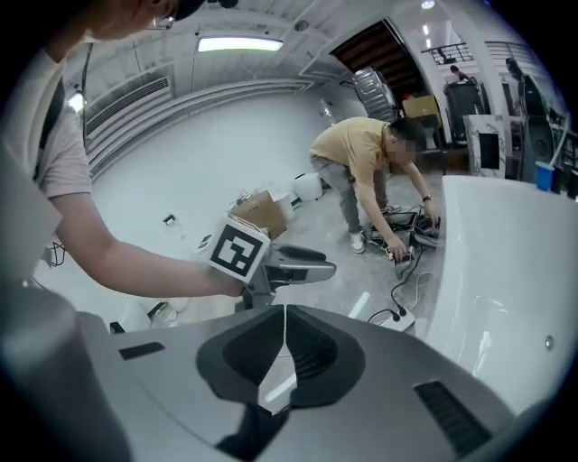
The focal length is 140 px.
Question: Which is nearest the camera out of pixel [405, 205] and pixel [174, 217]?
Answer: Pixel [405, 205] is closer.

Question: What's the depth to pixel [353, 251] in centimeters? No need to be exact.
Answer: It's about 105 cm away.

Question: Need depth of pixel [167, 166] from the camera. In centimeters, please. No need to be exact.
Answer: Roughly 166 cm from the viewpoint.

Question: Pixel [181, 153] — depth in centimeters? No need to be exact.
Answer: The depth is 172 cm.

